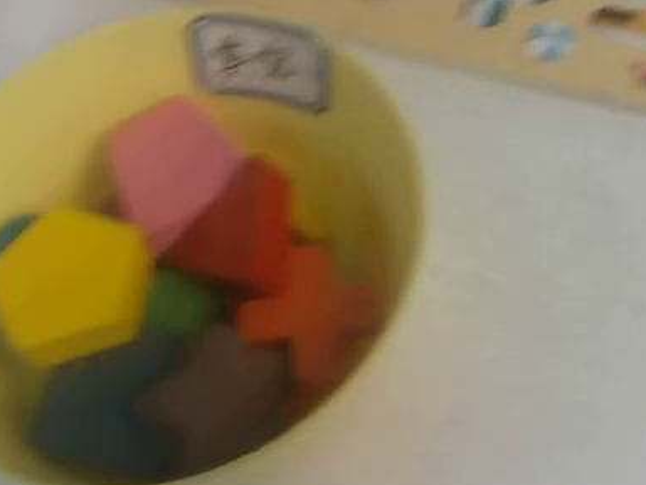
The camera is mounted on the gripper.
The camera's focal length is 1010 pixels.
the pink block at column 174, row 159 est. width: 33 mm
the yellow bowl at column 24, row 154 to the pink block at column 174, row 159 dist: 37 mm
